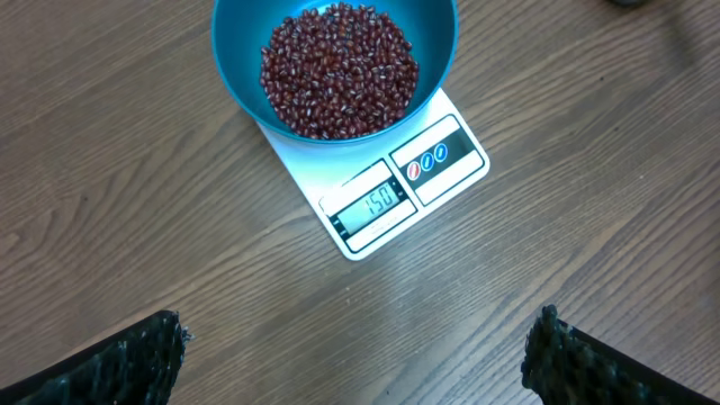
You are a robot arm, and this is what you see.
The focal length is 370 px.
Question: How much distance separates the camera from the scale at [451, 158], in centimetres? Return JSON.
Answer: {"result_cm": 32}

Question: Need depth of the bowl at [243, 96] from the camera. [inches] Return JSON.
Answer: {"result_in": 10}

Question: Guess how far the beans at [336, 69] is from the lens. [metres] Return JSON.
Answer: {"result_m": 0.29}

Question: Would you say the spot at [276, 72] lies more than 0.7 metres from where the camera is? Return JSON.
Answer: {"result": false}

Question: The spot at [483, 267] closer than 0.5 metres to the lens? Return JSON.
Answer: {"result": true}

